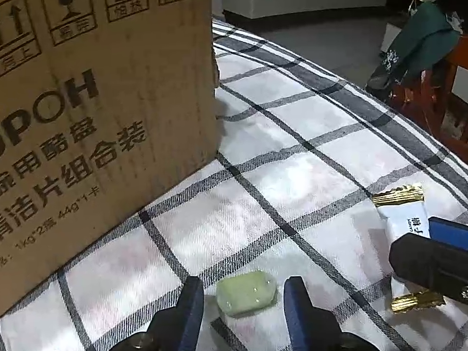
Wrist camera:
Input: Look at the pale yellow candy. Is the cardboard box at (40, 94) farther from the camera than that, or closer?
[A] farther [B] closer
Output: B
Input: which direction does the cardboard box at (40, 94) need to be dragged to reach the pale yellow candy, right or left?
[A] right [B] left
Output: A
Input: i want the striped cloth at (280, 204) where the cardboard box at (40, 94) is. how far left/right, up/down and forward/back in camera terms?
[A] 0.091m right, 0.037m up, 0.091m back [B] 0.091m left, 0.037m up, 0.091m back [C] 0.091m right, 0.037m down, 0.091m back [D] 0.091m left, 0.037m down, 0.091m back
Output: B
Input: Relative to the photo, should the pale yellow candy be pushed down or up so it arrives at the cardboard box at (40, 94)?
[A] up [B] down
Output: A
Input: Is the pale yellow candy less wide than 0.03m?
[A] Yes [B] No
Output: A
